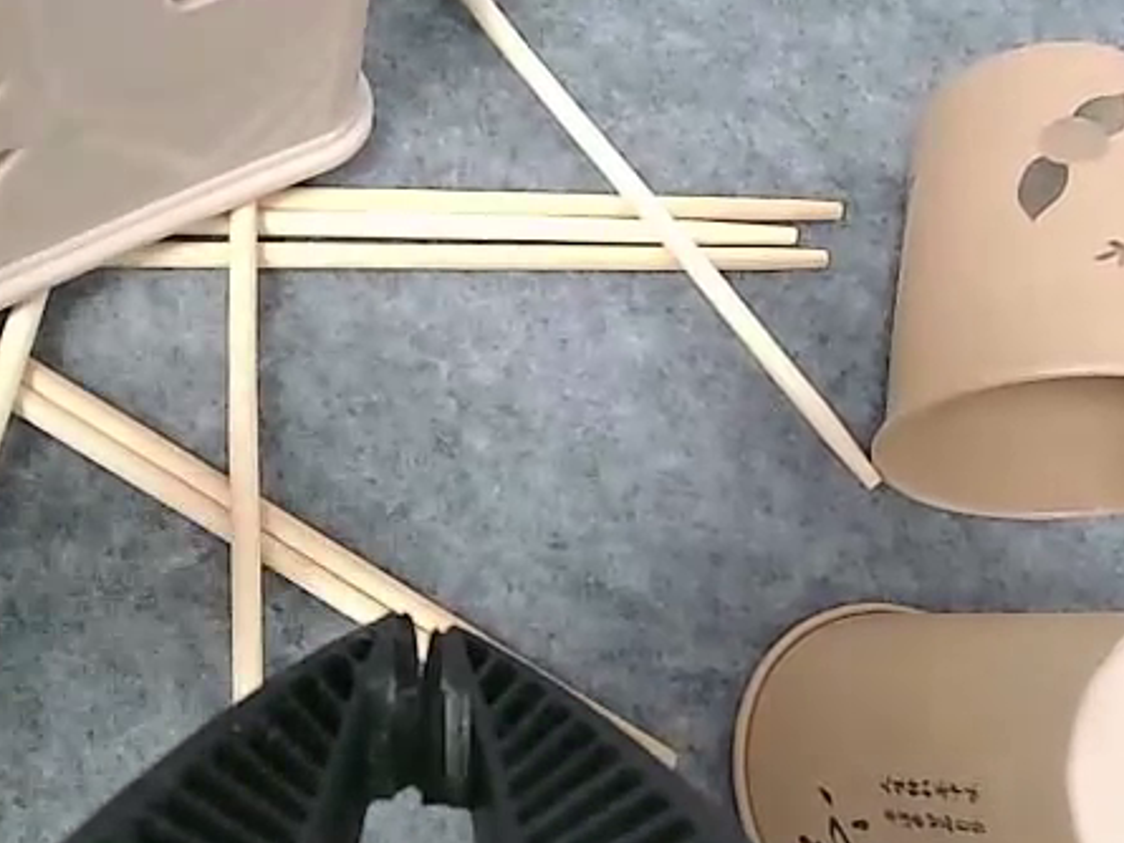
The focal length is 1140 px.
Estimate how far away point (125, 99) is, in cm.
19.3
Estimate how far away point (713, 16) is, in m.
0.288
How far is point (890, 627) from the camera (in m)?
0.224
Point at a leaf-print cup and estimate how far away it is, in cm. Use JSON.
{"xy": [1069, 273], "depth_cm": 21.7}
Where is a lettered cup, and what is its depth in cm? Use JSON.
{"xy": [1006, 788], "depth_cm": 17.1}
